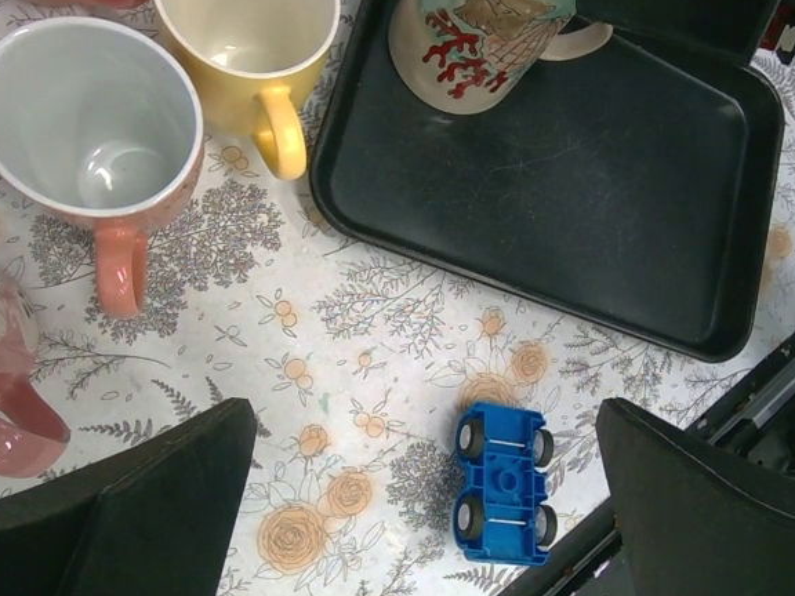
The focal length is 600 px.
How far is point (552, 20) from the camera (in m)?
0.312
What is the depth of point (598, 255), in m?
0.433
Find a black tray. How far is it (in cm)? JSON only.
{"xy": [583, 195], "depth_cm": 43.2}
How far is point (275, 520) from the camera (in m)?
0.345
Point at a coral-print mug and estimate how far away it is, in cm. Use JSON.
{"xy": [469, 36], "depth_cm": 32.4}
